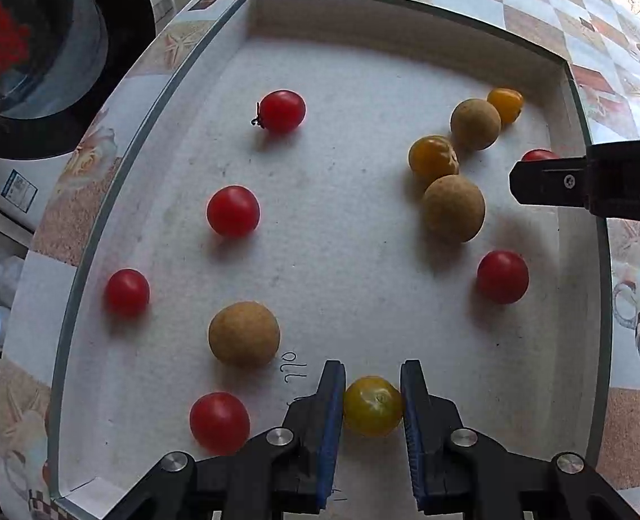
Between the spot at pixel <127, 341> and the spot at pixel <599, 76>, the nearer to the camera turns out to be the spot at pixel <127, 341>.
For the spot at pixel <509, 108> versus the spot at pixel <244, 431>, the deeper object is the spot at pixel <509, 108>.
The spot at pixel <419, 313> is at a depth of 14 cm.
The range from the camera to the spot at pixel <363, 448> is 12 cm.
